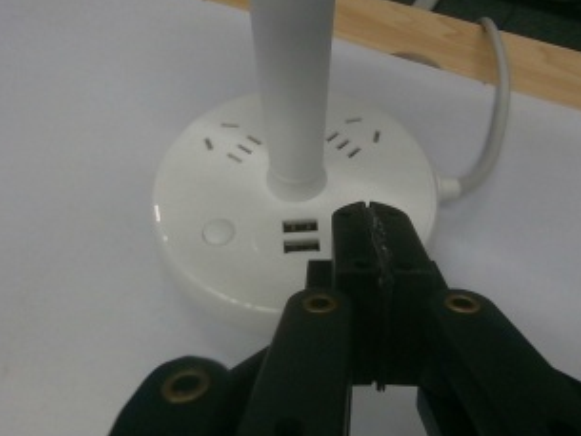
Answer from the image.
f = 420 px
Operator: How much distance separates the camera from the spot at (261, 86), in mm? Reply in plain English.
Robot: The camera is separated from the spot at (261, 86) by 129 mm.
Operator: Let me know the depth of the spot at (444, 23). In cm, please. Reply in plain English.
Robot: Relative to the camera, the spot at (444, 23) sits at a depth of 32.2 cm.
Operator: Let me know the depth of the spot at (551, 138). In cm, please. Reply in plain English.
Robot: The spot at (551, 138) sits 22.2 cm from the camera.
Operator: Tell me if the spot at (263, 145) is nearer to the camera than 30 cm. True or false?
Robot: true
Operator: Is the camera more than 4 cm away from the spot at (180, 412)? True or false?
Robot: true
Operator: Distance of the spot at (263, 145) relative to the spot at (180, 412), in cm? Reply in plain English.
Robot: The estimated distance from the spot at (263, 145) to the spot at (180, 412) is 13.8 cm.
